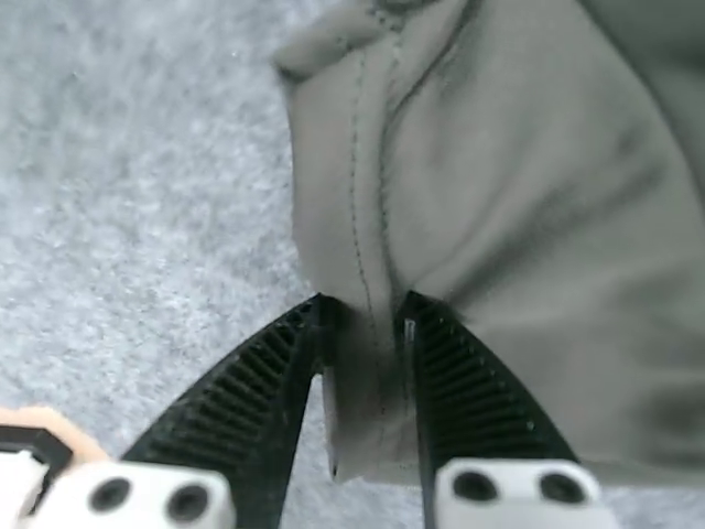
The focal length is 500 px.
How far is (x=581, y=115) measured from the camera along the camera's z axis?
10.0 cm

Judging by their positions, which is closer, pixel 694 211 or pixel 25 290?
pixel 694 211

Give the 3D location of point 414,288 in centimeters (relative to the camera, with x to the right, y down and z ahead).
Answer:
(1.6, 0.8, 12.1)

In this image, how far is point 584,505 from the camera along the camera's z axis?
0.228 feet

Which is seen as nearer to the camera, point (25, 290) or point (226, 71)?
point (226, 71)

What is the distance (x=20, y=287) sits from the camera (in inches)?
5.10

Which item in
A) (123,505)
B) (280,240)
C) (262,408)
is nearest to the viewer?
(123,505)

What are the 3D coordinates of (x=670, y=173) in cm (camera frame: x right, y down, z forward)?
(6.6, -1.7, 10.3)

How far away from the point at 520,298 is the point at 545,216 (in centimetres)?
2.1

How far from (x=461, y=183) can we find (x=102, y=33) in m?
0.077

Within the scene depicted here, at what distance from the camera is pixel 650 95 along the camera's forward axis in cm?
9.6

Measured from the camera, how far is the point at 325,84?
99 millimetres

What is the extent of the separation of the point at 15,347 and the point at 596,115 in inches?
6.22

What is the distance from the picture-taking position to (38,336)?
138 mm

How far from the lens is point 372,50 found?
0.312 ft

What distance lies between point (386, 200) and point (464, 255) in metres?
0.023

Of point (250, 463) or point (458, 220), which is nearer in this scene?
point (250, 463)

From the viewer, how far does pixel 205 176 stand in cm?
10.9

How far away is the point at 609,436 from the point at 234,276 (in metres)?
0.108

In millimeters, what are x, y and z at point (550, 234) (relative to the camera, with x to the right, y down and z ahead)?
(46, -5, 112)

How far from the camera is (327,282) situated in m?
0.120

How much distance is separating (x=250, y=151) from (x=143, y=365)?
7.3 cm

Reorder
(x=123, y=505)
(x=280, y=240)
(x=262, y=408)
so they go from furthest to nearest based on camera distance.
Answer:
1. (x=280, y=240)
2. (x=262, y=408)
3. (x=123, y=505)
